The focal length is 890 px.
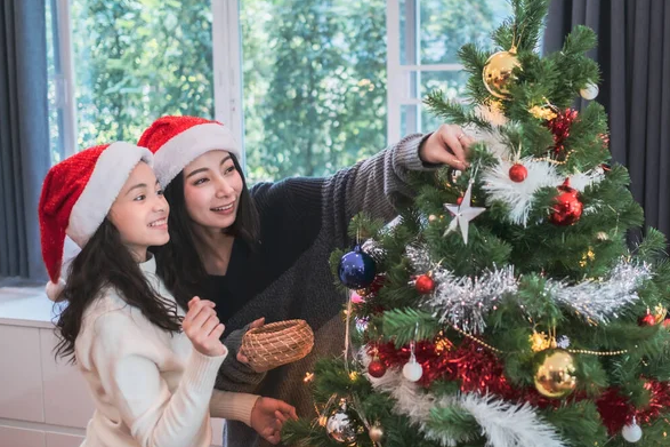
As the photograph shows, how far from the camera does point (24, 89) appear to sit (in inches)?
135

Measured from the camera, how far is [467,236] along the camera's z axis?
1.17m

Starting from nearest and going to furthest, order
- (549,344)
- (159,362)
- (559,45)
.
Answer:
1. (549,344)
2. (159,362)
3. (559,45)

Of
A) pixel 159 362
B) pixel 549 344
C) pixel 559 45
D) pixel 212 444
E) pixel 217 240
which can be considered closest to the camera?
pixel 549 344

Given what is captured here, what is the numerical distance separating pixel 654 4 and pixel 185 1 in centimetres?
177

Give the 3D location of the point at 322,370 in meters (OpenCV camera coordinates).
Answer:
(-0.02, 0.23, 1.38)

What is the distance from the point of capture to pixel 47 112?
351 cm

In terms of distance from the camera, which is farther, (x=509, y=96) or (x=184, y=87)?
(x=184, y=87)

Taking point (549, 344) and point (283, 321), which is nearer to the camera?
point (549, 344)

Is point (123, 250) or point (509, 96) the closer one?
point (509, 96)

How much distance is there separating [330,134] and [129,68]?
0.89m

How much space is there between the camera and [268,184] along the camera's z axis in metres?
2.01

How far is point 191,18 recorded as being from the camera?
11.3 feet

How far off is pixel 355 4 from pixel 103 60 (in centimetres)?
110

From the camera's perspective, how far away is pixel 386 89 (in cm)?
317

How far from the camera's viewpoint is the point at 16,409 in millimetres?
3243

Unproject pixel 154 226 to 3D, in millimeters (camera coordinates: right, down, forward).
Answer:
(-329, 6, 1622)

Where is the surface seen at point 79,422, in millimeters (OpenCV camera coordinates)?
(-904, 702, 3141)

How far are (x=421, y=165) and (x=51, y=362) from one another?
7.08ft

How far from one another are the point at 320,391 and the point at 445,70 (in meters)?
1.89

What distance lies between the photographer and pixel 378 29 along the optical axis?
3154mm

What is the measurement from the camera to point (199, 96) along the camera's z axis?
348cm

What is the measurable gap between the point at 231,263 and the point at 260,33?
168 centimetres
